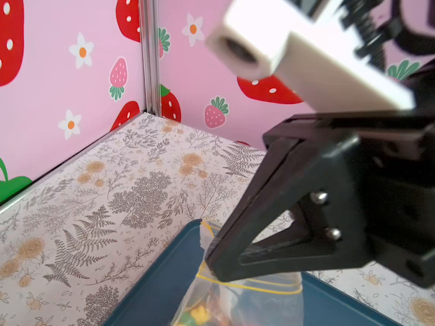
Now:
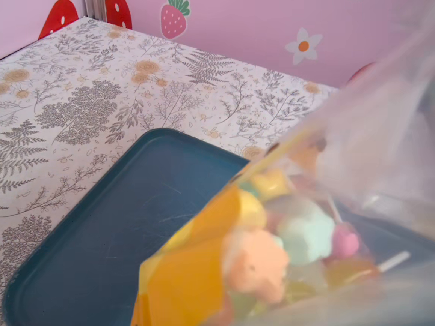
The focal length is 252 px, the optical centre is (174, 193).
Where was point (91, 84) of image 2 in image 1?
[148, 175]
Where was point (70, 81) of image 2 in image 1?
[133, 172]
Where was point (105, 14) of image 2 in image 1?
[160, 107]
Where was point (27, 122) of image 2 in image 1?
[102, 207]
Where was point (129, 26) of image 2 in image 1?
[179, 117]
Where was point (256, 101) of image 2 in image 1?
hidden
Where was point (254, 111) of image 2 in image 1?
hidden
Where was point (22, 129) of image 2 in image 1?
[99, 213]
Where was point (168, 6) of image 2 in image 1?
[211, 106]
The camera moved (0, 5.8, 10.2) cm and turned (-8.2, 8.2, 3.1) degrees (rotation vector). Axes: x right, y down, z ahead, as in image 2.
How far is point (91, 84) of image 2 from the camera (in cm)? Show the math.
In image 1: (148, 175)
Lens distortion: small, but non-square pixels can throw off triangulation
Depth: about 40.3 cm
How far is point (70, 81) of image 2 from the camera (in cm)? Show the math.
In image 1: (133, 172)
Lens distortion: small, but non-square pixels can throw off triangulation
Depth: about 40.5 cm
